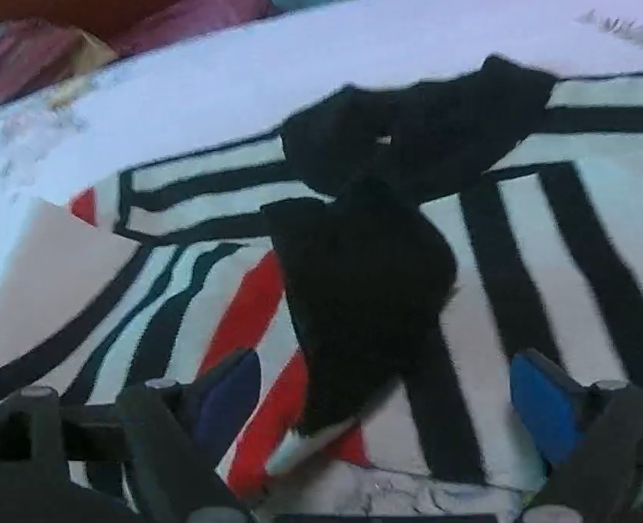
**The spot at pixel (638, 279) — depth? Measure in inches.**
7.2in

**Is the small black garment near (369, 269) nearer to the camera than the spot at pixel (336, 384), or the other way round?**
the spot at pixel (336, 384)

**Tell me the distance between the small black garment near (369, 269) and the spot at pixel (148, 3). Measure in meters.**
1.632m

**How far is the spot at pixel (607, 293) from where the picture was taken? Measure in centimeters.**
18.6cm

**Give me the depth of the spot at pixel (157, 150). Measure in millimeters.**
392mm

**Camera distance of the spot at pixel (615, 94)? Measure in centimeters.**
25.2cm

